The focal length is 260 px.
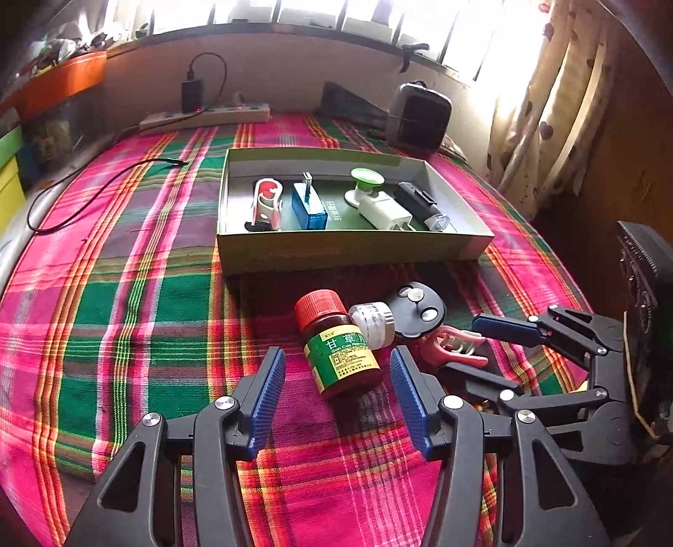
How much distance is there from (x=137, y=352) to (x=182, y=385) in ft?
0.12

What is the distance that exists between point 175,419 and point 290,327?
93 millimetres

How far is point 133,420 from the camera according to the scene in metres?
0.09

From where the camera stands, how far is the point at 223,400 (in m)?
0.08

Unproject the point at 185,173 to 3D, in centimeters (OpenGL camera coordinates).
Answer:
(-17.3, 12.9, -24.1)

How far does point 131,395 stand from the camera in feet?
0.33

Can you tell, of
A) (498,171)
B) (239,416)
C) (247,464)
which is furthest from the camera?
(498,171)

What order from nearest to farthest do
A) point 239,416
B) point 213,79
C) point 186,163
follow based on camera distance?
point 239,416, point 186,163, point 213,79

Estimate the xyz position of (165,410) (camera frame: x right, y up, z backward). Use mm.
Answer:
(-90, -66, -103)

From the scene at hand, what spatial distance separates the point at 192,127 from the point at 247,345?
0.44m

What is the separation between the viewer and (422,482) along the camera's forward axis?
0.10m

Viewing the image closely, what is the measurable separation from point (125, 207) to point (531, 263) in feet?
1.62

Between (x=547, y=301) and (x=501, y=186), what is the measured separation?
449mm

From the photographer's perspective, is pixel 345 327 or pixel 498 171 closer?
pixel 345 327

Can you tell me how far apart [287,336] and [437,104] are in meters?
0.47

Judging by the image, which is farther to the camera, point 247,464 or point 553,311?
point 553,311

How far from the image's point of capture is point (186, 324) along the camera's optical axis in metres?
0.14

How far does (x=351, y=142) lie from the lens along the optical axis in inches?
15.82

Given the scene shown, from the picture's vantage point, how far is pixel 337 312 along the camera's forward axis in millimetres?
134

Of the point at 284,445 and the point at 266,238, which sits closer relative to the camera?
the point at 284,445

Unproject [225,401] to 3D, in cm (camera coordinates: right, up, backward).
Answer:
(-3.7, -3.9, -7.6)

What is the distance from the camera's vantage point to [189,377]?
0.12m

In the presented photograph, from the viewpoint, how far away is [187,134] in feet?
1.09
